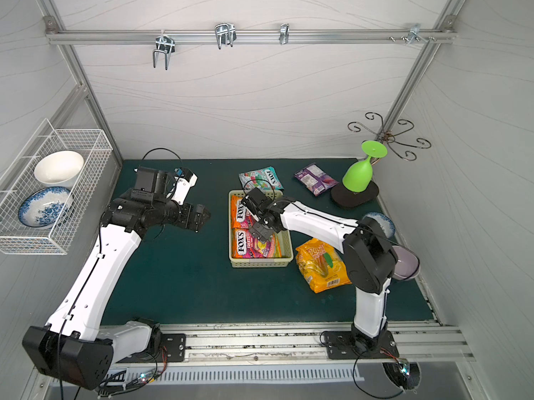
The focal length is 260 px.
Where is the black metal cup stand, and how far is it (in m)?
(374, 123), 0.922 m
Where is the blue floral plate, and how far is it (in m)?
(43, 208), 0.661 m
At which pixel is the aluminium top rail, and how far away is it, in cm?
(54, 36), 78.5 cm
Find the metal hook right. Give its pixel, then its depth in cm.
(414, 32), 79.3 cm
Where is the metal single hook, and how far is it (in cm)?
(284, 34), 80.7 cm
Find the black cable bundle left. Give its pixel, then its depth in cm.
(110, 386), 69.7 cm
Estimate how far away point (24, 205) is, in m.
0.63
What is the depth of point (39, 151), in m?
0.71
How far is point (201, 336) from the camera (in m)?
0.78
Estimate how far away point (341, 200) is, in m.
1.09
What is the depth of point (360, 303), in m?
0.60
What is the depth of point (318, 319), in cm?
80.9
